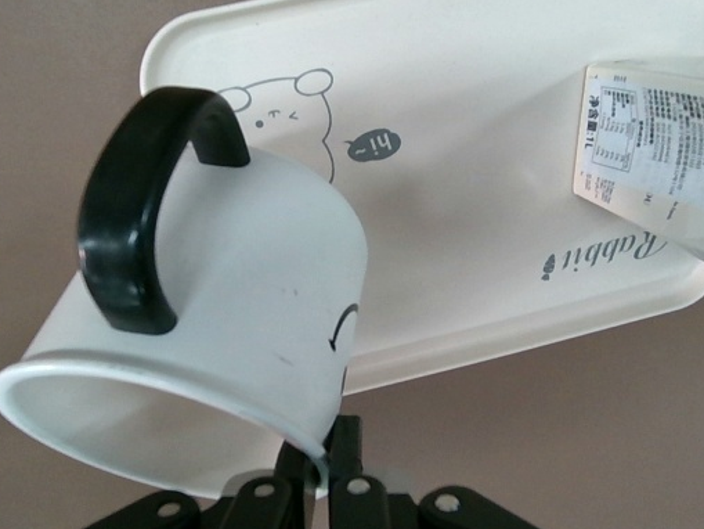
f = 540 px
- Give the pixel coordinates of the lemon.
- I don't see any lemon in this image.
- So how far away from us is the tray at (x=466, y=100) in this picture?
- ~0.273 meters
- closer one? the white cup at (x=238, y=309) / pixel (x=628, y=197)
- the white cup at (x=238, y=309)
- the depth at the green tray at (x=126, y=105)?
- This photo doesn't show any green tray.
